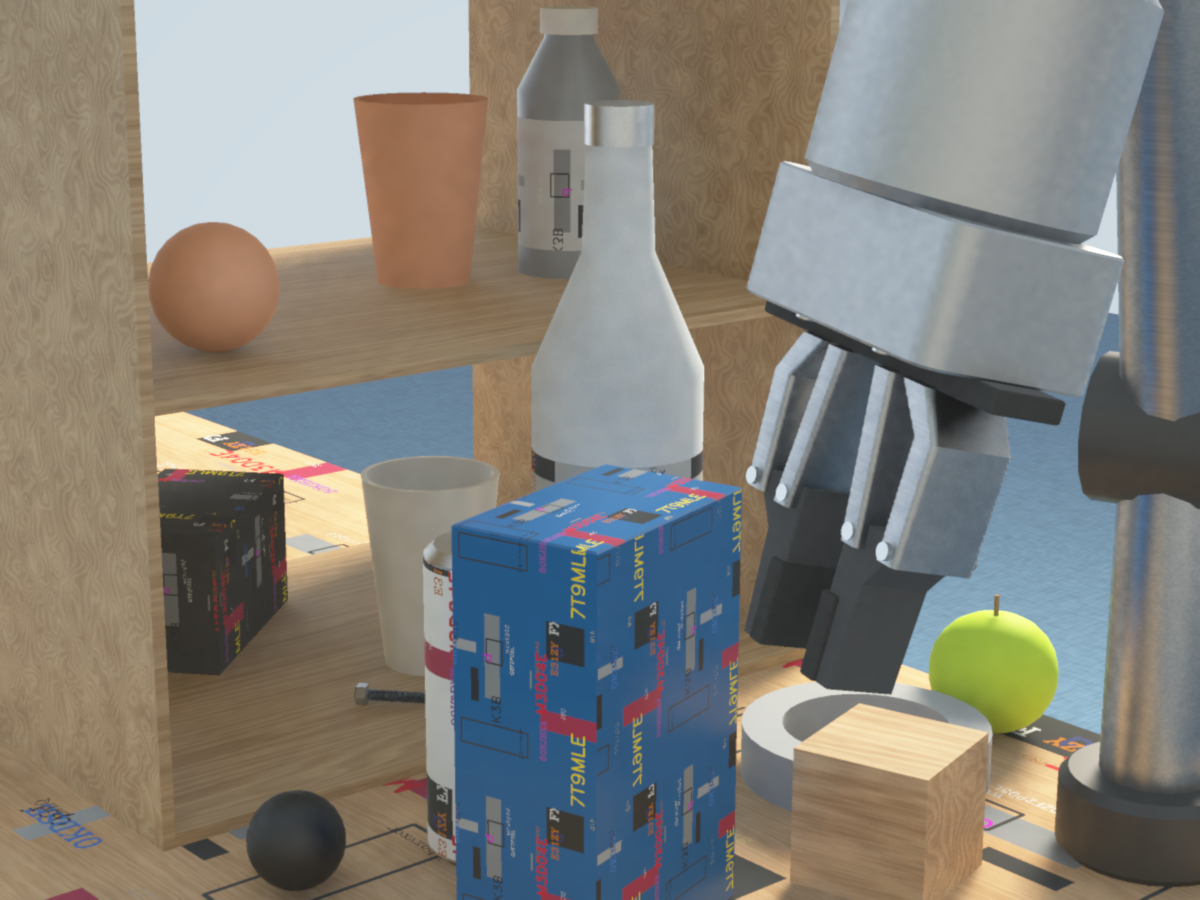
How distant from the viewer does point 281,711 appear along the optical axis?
1.037 metres

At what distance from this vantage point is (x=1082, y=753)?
3.002ft

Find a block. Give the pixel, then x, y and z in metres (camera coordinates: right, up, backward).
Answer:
(888, 806), at (0.113, -0.139, -0.840)

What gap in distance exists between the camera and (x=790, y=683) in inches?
43.01

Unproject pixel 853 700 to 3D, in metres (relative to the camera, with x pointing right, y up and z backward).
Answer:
(0.119, -0.118, -1.013)

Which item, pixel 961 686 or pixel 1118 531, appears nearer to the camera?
pixel 1118 531

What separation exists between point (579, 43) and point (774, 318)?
0.571 ft

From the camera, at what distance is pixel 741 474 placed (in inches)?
45.37

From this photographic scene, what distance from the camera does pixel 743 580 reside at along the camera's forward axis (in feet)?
3.821

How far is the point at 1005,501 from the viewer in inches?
169.76

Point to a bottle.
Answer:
(557, 139)

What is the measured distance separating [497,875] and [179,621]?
344 mm

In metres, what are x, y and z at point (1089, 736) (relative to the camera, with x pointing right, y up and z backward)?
(0.233, -0.136, -1.026)

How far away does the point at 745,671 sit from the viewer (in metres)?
1.103

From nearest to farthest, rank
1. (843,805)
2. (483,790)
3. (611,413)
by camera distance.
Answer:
1. (483,790)
2. (843,805)
3. (611,413)

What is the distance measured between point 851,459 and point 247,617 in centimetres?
63.5

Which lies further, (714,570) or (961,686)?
(961,686)

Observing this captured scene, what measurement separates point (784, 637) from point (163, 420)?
3.746 feet

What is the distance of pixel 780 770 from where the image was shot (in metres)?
0.941
